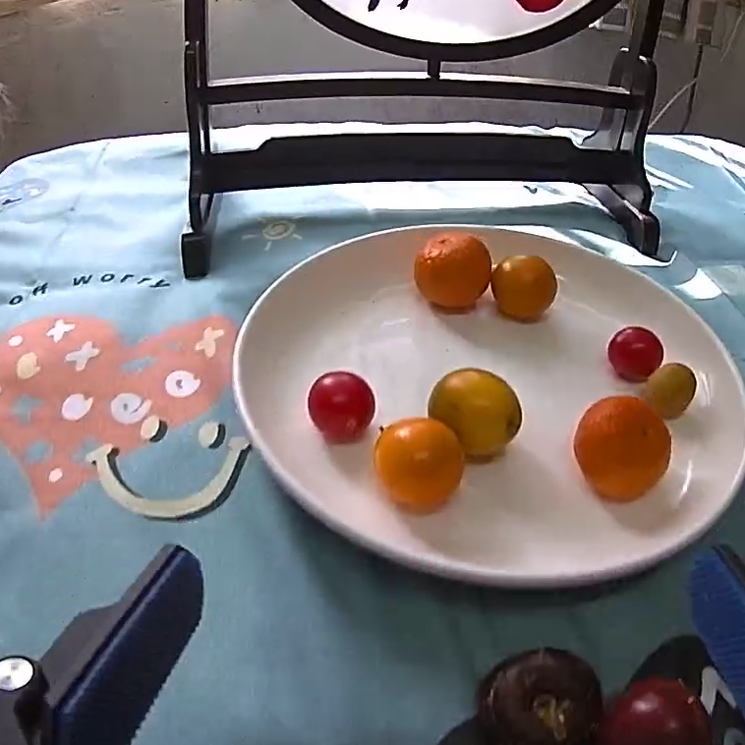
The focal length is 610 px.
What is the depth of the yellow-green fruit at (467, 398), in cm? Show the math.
Physical size ~ 4.1 cm
Edge pixels: (445, 374), (508, 444)
Size in the image = sqrt((508 - 445)**2 + (444 - 374)**2) = 94 px
Depth = focal length * physical size / size in the image = 610 * 4.1 / 94 = 26.6 cm
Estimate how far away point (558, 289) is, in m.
0.38
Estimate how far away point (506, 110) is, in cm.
106.9
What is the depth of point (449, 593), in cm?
22.5
